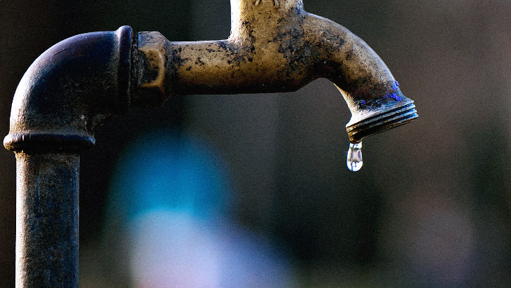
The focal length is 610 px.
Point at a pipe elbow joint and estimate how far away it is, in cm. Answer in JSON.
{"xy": [71, 92], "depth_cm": 21.0}
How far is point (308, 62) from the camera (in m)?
0.223
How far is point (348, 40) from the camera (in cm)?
22.3
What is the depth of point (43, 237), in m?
0.205
